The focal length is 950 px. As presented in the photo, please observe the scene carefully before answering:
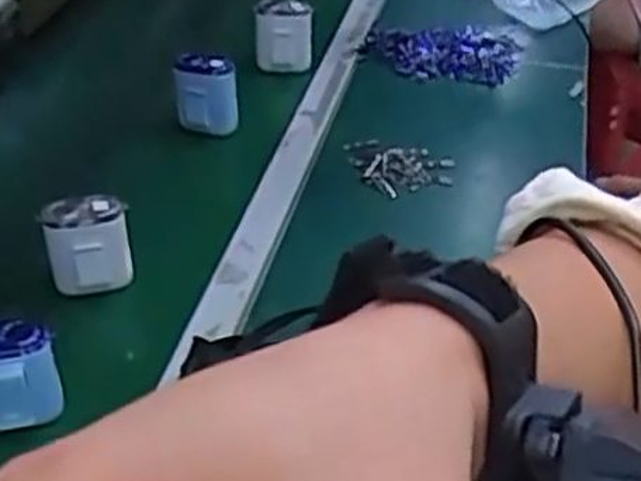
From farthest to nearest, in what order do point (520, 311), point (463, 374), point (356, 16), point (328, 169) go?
1. point (356, 16)
2. point (328, 169)
3. point (520, 311)
4. point (463, 374)

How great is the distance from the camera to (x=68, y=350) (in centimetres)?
92.5

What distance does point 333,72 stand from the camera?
4.122ft

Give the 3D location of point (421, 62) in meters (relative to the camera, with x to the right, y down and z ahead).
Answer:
(0.133, -0.232, 1.262)

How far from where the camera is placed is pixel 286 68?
1246mm

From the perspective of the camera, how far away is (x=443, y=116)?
1.167 meters

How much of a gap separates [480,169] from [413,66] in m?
0.232

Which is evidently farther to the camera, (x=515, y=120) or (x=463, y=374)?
(x=515, y=120)

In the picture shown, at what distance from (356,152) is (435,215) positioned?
4.66 inches

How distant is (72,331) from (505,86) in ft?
2.144

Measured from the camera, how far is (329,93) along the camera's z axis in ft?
4.046

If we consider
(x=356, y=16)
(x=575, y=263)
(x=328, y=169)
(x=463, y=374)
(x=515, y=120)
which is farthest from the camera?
(x=356, y=16)

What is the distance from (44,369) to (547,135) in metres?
0.684

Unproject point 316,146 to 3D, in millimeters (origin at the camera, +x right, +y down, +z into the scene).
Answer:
(-3, -103, 1064)

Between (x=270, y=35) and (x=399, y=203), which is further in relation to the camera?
(x=270, y=35)

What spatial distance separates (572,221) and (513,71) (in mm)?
1010

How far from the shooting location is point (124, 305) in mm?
936

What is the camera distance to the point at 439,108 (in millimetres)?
1179

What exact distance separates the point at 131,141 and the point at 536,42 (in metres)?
0.620

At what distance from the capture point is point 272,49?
1.235 meters

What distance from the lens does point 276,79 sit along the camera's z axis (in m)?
1.258

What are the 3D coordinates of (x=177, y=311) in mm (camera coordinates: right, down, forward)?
(-143, 72, 968)

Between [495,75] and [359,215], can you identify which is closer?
[359,215]
